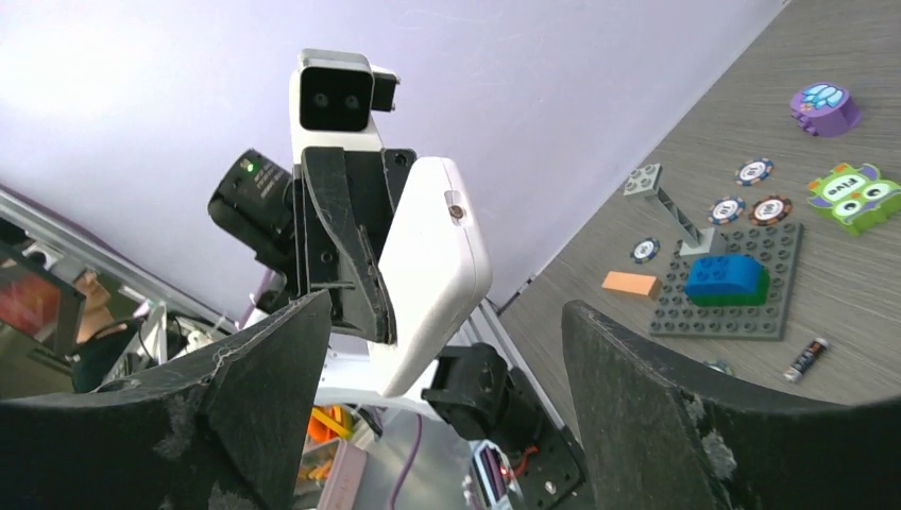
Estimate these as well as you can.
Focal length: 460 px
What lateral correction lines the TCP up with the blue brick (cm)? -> 25.0 centimetres to the right
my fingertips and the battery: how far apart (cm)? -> ~36.7 centimetres
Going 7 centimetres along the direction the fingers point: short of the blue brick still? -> Yes
